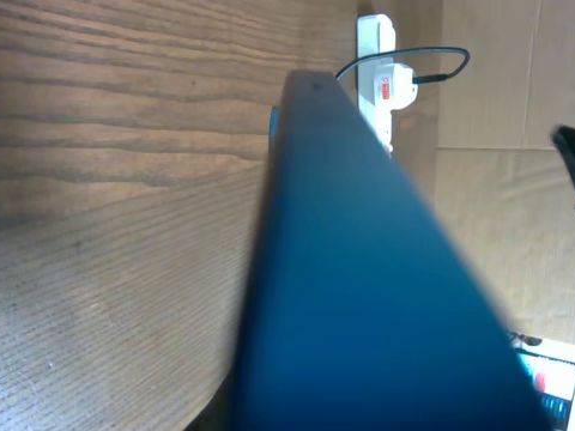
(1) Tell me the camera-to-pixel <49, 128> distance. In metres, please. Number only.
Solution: 0.182
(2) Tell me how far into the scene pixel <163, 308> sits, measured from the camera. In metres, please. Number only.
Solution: 0.251
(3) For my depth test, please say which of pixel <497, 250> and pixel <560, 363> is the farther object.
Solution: pixel <560, 363>
